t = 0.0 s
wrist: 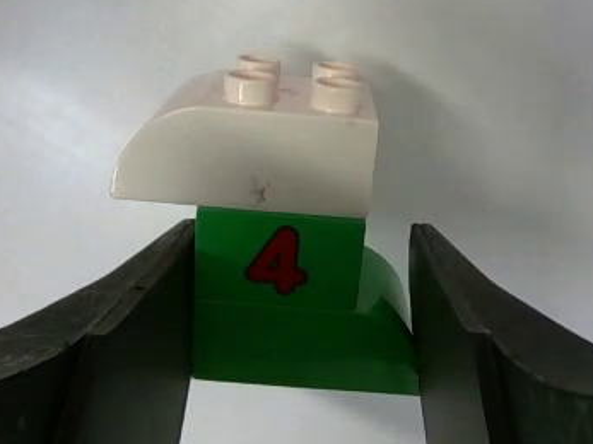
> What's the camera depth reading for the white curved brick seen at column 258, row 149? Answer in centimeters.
11.6 cm.
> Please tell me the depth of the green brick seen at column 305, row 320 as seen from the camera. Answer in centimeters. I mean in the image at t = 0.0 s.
12.9 cm.
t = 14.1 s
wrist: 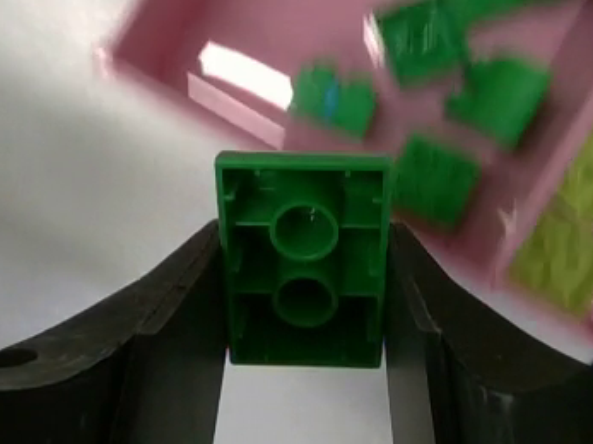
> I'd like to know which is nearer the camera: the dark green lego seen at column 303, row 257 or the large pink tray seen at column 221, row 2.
The dark green lego.
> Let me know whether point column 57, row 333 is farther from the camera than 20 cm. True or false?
False.
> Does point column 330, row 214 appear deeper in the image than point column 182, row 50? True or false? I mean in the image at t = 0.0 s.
False.
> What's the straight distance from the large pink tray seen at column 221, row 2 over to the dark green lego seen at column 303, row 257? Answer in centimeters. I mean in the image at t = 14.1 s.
18.6 cm.
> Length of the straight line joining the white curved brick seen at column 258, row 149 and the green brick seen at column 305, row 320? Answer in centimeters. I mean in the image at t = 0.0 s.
3.4 cm.
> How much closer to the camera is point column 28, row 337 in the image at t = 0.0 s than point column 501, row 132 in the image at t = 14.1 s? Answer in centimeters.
17.1 cm.
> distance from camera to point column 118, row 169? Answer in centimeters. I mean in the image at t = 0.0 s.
11.9 cm.
